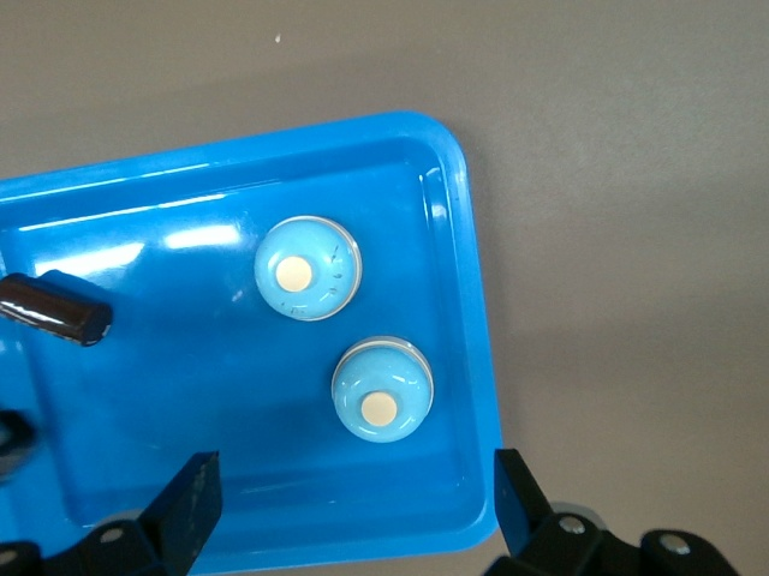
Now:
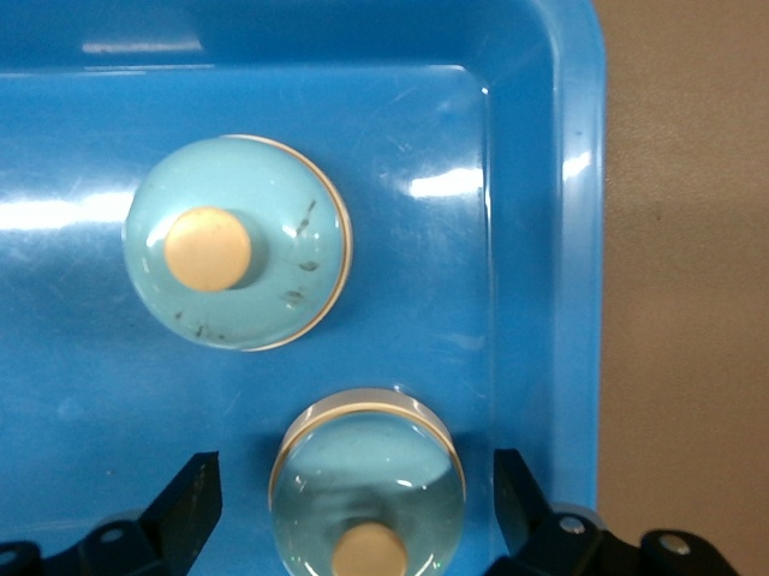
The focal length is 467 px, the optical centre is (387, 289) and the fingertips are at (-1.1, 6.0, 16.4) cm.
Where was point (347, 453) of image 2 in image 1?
[367, 363]
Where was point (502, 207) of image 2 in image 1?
[435, 235]
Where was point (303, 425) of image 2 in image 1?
[347, 354]
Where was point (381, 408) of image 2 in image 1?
[384, 343]
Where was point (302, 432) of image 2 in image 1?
[346, 357]
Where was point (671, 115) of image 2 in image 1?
[524, 171]
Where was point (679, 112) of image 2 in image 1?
[529, 169]
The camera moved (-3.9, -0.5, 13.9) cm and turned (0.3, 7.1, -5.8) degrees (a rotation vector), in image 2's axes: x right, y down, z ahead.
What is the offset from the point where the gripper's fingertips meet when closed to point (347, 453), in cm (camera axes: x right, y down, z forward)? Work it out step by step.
In image 1: (367, 363)
Lens distortion: small
Without the rotation = (367, 363) rotated by (-0.3, -7.1, 5.8) degrees = (301, 361)
Shift in y = 361 − 453 = -92 px
Pixels from centre = 361 − 289 = 72 px
Depth = (focal length × move down − pixels from centre × move ahead) / shift = (467 × (-0.5) − 72 × 13.9) / (-92) = (-233.5 − 1000.8) / (-92) = -1234.3 / (-92) = 13.4 cm
Right of the camera = (x − centre x) × depth / focal length = (347 − 387) × 13.4 / 467 = -1.1 cm
Down from the camera = (y − centre y) × depth / focal length = (453 − 289) × 13.4 / 467 = 4.7 cm
From the fingertips = (right, down, depth) − fingertips = (-1.1, 4.7, 13.4) − (-1.1, 6.0, 16.4) = (0.0, -1.3, -3.0) cm
Would the fingertips close on that exact spot? maybe
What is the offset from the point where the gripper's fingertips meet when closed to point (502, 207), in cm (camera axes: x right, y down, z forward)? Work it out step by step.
In image 1: (435, 235)
Lens distortion: small
Without the rotation = (435, 235) rotated by (-0.3, -7.1, 5.8) degrees = (382, 240)
Shift in x = 382 − 502 = -120 px
Pixels from centre = 382 − 387 = -5 px
Depth = (focal length × move right − pixels from centre × move ahead) / shift = (467 × (-3.9) − (-5) × 13.9) / (-120) = (-1821.3 − (-69.5)) / (-120) = -1751.8 / (-120) = 14.6 cm
Right of the camera = (x − centre x) × depth / focal length = (502 − 387) × 14.6 / 467 = 3.6 cm
Down from the camera = (y − centre y) × depth / focal length = (207 − 289) × 14.6 / 467 = -2.6 cm
From the fingertips = (right, down, depth) − fingertips = (3.6, -2.6, 14.6) − (-1.1, 6.0, 16.4) = (4.7, -8.6, -1.8) cm
Would the fingertips close on that exact spot? no
